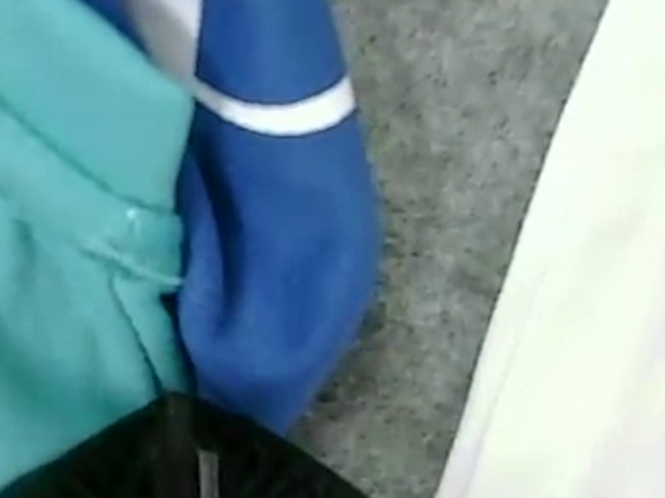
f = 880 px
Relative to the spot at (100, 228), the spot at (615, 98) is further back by 0.05 meters.
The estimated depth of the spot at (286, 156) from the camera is 0.10 meters.
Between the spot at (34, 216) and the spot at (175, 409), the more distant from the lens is the spot at (175, 409).
